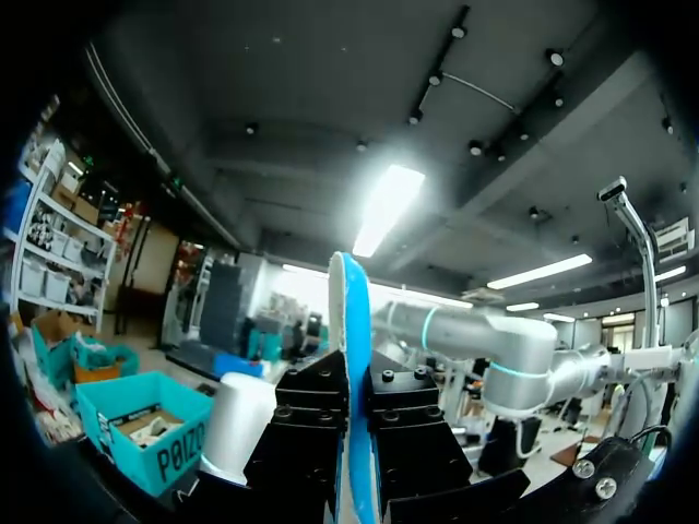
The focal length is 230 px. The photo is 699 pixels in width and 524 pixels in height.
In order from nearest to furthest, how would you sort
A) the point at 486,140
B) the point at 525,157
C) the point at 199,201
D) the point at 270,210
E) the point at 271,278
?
the point at 525,157 → the point at 486,140 → the point at 199,201 → the point at 270,210 → the point at 271,278

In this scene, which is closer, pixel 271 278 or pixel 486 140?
pixel 486 140

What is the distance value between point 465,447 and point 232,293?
2409mm

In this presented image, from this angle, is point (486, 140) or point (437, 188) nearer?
point (486, 140)

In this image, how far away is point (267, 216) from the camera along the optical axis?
380.6cm

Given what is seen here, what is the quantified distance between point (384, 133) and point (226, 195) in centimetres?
252.5

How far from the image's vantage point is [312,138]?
6.948 ft

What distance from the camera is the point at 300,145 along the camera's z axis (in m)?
2.253

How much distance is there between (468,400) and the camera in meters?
1.964

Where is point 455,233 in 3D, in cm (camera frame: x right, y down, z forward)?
(140.0, -48.7, 298.8)

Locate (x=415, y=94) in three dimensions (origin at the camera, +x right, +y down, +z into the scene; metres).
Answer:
(0.472, -1.366, 1.396)

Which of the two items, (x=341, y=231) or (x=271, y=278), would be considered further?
(x=271, y=278)

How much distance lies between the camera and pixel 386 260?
437.7 cm

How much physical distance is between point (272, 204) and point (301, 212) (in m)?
0.498

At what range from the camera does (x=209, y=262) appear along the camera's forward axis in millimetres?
3691

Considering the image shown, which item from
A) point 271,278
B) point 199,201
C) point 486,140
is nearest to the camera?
point 486,140

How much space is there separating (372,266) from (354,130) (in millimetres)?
2902

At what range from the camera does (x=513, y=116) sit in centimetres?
121.9

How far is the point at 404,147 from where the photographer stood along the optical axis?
6.548 feet

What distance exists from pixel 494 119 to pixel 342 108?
4.313ft

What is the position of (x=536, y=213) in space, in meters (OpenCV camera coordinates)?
(2.198, -0.663, 2.110)

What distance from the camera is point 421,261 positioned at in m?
4.241

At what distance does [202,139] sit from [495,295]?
588.2cm
